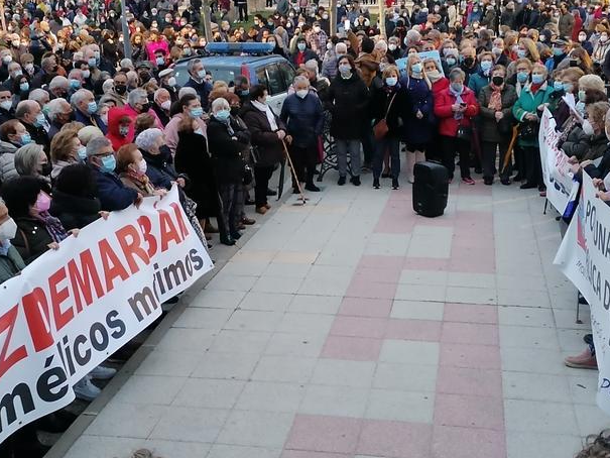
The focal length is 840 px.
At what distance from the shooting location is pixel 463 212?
11.4 m

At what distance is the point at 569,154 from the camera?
9232 mm

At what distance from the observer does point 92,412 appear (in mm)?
6404

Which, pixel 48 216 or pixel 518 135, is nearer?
pixel 48 216

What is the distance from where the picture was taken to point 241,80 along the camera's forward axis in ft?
43.6

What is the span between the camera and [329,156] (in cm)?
1394

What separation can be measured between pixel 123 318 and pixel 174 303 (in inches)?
67.2

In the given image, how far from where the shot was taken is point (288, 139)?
472 inches

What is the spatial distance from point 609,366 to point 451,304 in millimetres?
2826

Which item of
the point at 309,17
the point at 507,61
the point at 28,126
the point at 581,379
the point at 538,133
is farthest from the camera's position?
the point at 309,17

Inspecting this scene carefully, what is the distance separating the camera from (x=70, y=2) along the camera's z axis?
42214mm

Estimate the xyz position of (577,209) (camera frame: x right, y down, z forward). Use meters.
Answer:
(2.42, -0.18, 7.53)

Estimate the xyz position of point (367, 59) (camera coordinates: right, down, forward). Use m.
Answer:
(1.00, -2.74, 13.45)

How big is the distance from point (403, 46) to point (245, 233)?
9715mm

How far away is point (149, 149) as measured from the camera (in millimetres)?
8742

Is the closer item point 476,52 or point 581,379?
point 581,379

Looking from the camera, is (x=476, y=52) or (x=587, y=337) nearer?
(x=587, y=337)

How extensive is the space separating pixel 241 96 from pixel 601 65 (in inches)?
300

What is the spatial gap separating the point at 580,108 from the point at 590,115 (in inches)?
55.5

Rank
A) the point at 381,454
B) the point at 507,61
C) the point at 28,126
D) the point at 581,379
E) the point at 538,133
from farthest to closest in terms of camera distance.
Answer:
the point at 507,61, the point at 538,133, the point at 28,126, the point at 581,379, the point at 381,454

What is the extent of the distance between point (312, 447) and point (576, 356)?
2.55 m

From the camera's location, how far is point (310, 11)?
3707 cm

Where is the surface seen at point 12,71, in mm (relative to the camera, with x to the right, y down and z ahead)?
(-5089, -2746, 14291)
